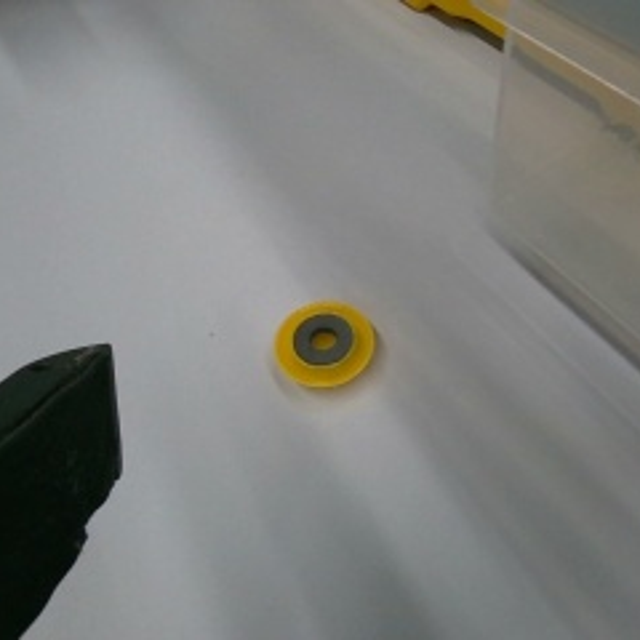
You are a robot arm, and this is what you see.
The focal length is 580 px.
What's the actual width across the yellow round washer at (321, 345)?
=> Approx. 2.9 centimeters
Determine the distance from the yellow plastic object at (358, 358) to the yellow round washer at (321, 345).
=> Approx. 1.3 centimeters
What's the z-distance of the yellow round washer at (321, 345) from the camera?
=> Approx. 17.1 centimeters
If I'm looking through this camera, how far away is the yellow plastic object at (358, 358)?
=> Approx. 16.6 centimeters
